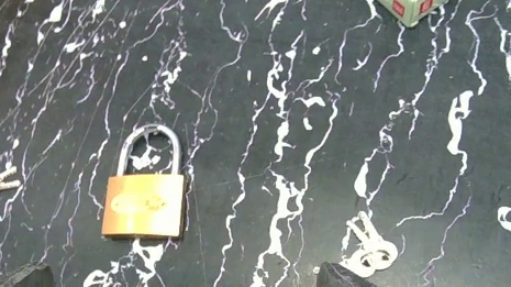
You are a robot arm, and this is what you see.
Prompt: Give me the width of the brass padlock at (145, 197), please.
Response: roughly 6.5cm

